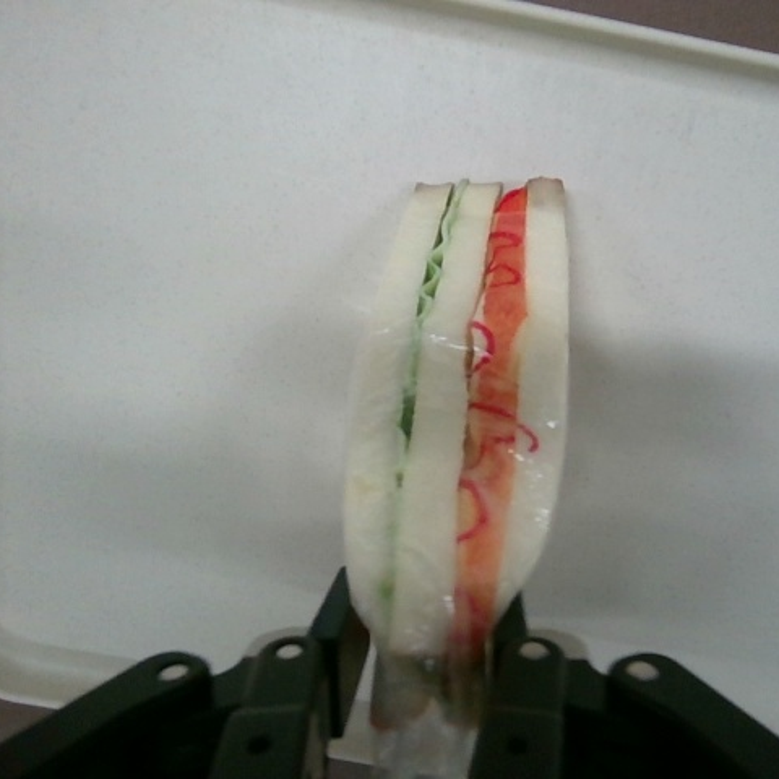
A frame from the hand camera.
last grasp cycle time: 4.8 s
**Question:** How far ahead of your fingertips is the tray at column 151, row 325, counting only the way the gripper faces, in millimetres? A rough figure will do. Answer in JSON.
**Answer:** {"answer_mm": 60}

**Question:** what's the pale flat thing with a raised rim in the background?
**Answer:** A tray

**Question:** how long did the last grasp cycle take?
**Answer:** The last grasp cycle took 4.8 s.

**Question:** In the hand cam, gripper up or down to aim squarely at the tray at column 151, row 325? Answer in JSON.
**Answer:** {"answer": "up"}

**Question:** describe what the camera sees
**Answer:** A black two-jaw gripper is holding a plastic-wrapped sandwich over a pale, off-white tray.

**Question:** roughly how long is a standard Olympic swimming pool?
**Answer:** An Olympic swimming pool is 50 metres long.

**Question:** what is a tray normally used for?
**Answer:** It's used for carrying or holding items such as food and dishes.

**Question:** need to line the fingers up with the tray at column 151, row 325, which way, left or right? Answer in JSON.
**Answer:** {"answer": "left"}

